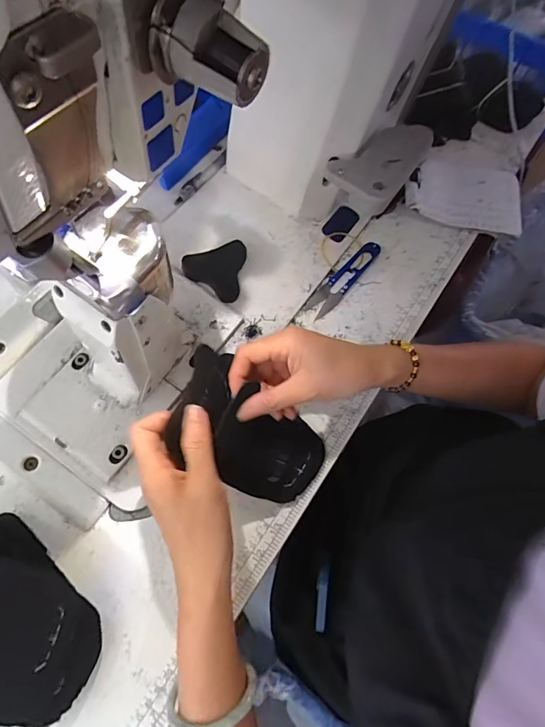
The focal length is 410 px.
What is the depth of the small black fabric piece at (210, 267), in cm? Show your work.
Opposite edges: (181, 261), (245, 261)
Actual size ~ 7.0 cm
Size in the image = 245 - 181 = 64 px
Distance from the camera = focal length * actual size / size in the image = 410 * 7.0 / 64 = 44.8 cm
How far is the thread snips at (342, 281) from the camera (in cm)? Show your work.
Opposite edges: (380, 249), (314, 319)
Actual size ~ 10.9 cm
Size in the image = sqrt((380 - 314)**2 + (319 - 249)**2) = 96 px
Distance from the camera = focal length * actual size / size in the image = 410 * 10.9 / 96 = 46.6 cm
